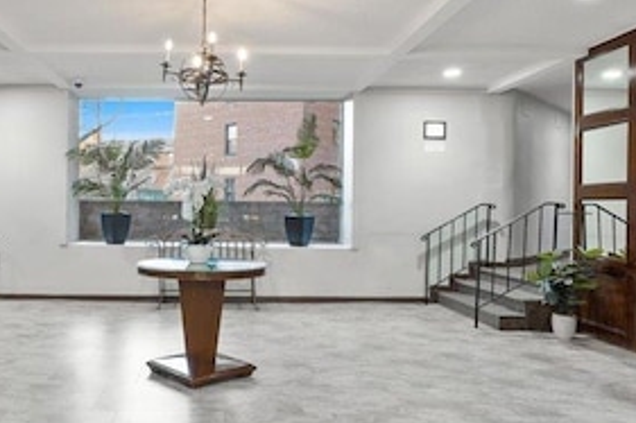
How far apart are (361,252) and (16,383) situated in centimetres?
562

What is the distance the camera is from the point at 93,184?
8.47 meters

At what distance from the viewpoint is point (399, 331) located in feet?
23.1

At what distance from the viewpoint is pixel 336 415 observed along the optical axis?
4.01m

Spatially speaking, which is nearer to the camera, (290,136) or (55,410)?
(55,410)

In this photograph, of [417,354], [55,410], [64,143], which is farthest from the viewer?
[64,143]

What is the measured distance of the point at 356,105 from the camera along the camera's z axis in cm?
924

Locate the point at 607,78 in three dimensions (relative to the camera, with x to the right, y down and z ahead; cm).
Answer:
(300, -143, 739)

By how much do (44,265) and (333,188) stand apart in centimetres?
433

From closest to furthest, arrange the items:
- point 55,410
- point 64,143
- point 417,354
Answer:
point 55,410
point 417,354
point 64,143

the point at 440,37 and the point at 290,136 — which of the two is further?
the point at 290,136

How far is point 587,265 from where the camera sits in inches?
277

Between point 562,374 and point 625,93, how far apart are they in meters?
3.24

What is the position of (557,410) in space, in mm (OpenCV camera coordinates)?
(1493, 1283, 4416)

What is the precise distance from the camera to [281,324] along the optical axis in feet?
23.6

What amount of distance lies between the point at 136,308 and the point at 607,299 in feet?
17.6

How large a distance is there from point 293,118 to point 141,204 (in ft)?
8.76

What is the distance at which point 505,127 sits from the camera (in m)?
9.58

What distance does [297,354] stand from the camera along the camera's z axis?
5711 millimetres

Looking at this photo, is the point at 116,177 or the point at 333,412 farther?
the point at 116,177

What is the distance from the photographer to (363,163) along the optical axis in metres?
9.20

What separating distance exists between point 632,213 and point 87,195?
6.67 m

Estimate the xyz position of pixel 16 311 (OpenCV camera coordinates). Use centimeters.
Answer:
(-378, 125, 740)
